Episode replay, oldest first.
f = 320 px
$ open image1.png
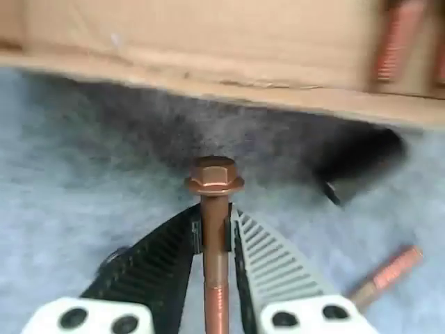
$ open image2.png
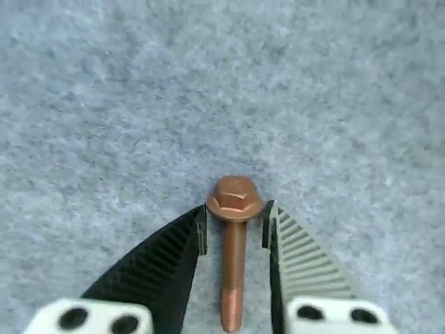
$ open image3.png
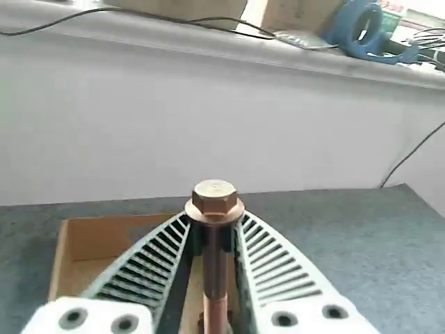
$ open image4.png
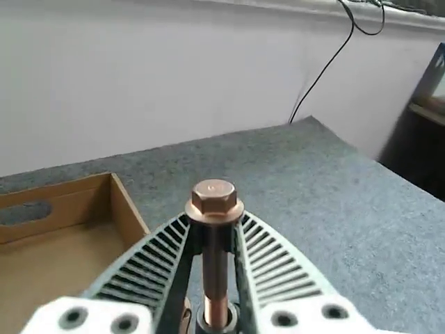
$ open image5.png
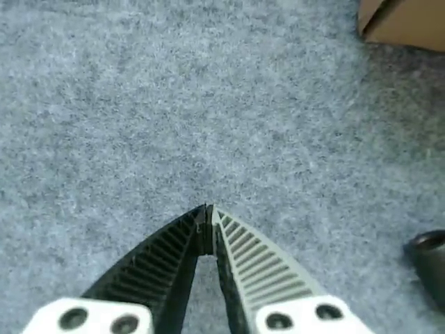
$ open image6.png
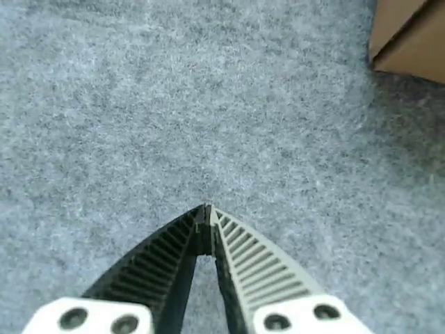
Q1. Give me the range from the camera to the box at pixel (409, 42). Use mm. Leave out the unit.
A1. 106

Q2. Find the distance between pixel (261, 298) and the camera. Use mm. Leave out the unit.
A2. 81

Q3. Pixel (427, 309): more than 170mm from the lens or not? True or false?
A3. False.

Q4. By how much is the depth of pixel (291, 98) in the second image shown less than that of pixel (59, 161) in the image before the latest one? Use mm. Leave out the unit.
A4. 29

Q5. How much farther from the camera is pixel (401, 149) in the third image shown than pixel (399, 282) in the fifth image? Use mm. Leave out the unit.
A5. 545

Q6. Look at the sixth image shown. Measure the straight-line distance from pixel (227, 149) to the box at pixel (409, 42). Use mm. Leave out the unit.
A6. 74

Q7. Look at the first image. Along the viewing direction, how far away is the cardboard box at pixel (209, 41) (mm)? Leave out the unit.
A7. 113

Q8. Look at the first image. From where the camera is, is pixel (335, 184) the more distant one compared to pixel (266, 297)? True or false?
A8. True.

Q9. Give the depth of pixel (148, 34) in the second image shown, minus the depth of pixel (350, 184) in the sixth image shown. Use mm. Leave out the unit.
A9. -31

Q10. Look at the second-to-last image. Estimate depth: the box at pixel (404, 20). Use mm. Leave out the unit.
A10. 104

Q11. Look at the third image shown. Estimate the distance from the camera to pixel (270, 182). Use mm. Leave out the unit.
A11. 572

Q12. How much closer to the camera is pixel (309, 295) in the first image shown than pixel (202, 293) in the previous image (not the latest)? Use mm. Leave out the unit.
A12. 50

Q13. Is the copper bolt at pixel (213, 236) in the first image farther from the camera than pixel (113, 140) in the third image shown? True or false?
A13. False.

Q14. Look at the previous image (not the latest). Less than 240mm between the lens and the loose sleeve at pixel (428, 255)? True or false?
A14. True.

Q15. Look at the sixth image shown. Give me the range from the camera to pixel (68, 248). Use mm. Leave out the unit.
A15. 130

